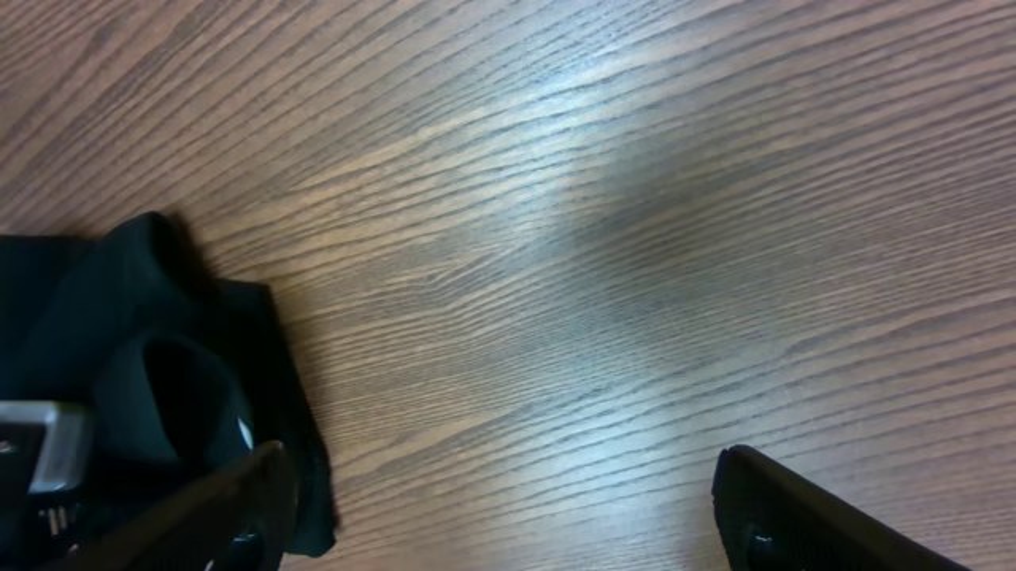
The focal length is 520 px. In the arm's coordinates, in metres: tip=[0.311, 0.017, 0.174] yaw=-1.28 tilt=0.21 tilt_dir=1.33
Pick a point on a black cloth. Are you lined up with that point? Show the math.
Black cloth: pixel (178, 322)
Spot straight below the gripper: (570, 240)
Error right in the image ≈ -0.223 m
Error up in the image ≈ -0.053 m
Image right, in the arm's axes = (cos(yaw), sin(yaw)) = (cos(-1.28), sin(-1.28)) = (0.287, -0.958)
Image up, in the arm's axes = (-sin(yaw), cos(yaw)) = (0.958, 0.287)
Move = error right × image right + error up × image up = -0.223 × (0.287, -0.958) + (-0.053) × (0.958, 0.287) = (-0.115, 0.198) m
Goal = tip + move = (0.311, 0.017) + (-0.115, 0.198) = (0.196, 0.215) m
Length of the move = √((-0.115)² + 0.198²) = 0.229 m
Lined up (within 0.02 m)? 0.229 ≥ 0.02, so no
